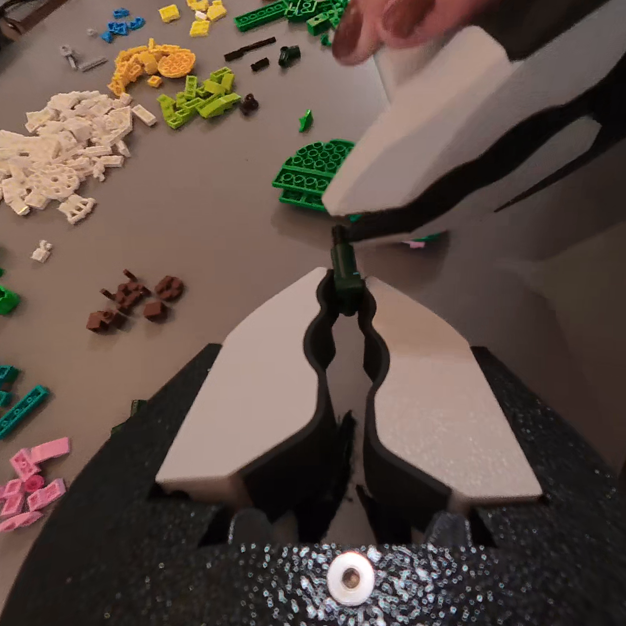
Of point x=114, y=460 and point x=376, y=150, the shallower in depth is point x=114, y=460.
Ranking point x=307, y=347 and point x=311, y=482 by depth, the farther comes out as point x=307, y=347.
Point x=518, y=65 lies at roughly 3 in from the camera.
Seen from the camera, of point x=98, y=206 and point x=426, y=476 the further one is point x=98, y=206.
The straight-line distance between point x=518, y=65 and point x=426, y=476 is 3 in.
